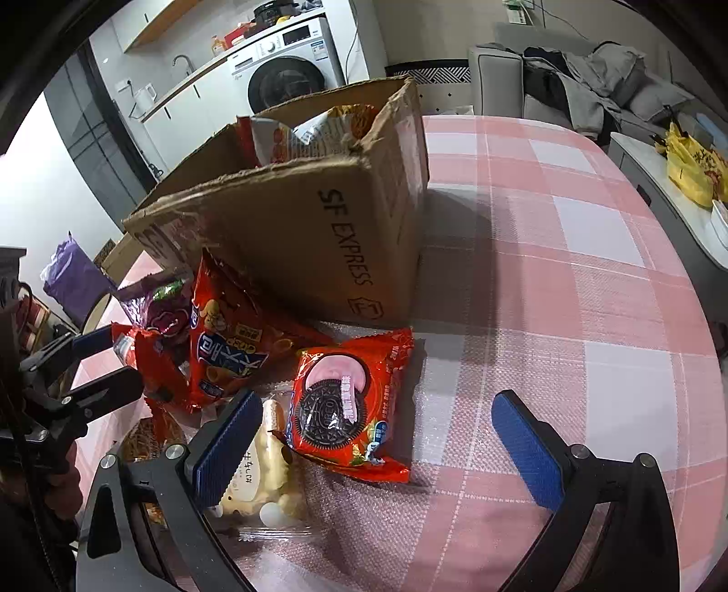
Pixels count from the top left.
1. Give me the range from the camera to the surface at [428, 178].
roughly 26.7 centimeters
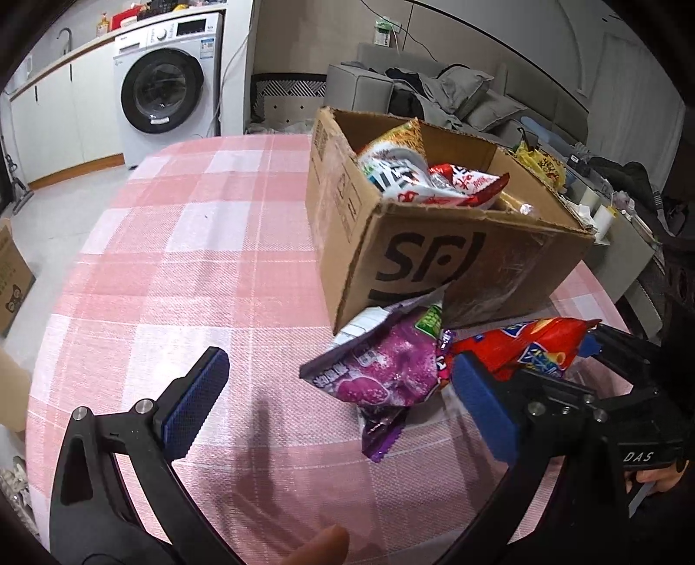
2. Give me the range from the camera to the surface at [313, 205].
roughly 28.7 centimeters
